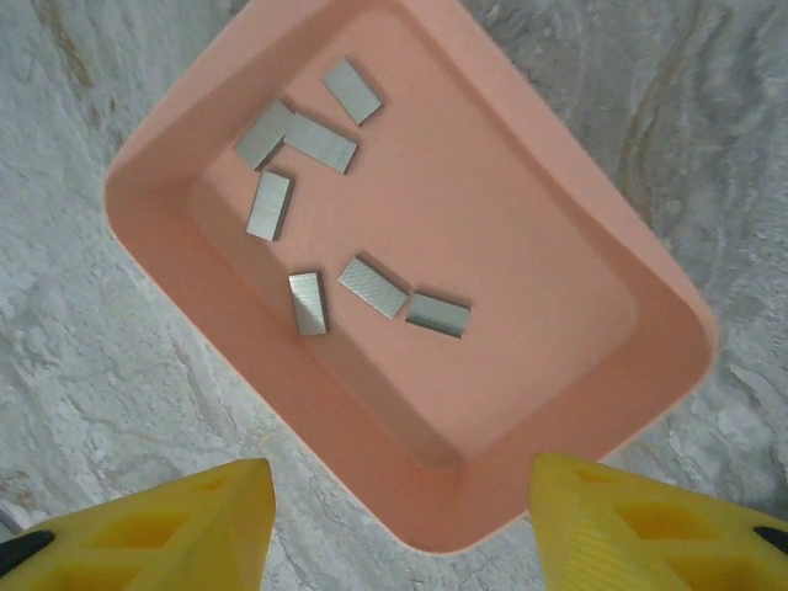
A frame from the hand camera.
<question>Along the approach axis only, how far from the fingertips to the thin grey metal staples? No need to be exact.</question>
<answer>109 mm</answer>
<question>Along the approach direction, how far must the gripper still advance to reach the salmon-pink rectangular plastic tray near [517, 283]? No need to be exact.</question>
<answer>106 mm</answer>
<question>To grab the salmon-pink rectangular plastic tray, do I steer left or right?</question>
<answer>right</answer>
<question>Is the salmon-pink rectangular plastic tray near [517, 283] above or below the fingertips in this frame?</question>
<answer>above</answer>
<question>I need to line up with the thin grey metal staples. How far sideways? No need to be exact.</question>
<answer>10 mm to the left</answer>
